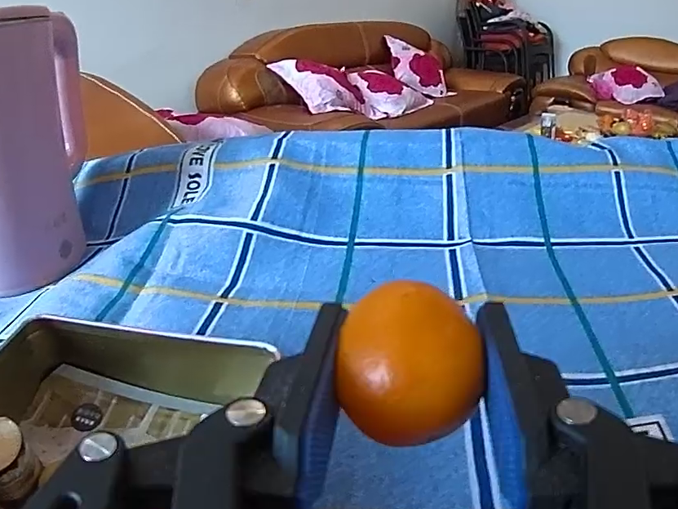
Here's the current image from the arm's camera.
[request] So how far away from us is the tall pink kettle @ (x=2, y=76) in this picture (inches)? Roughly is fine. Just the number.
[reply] 10
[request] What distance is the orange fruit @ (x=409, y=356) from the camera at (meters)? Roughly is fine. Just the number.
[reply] 0.09
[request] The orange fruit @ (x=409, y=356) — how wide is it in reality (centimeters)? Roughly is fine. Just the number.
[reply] 3
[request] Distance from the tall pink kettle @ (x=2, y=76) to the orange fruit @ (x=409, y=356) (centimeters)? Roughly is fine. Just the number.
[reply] 35
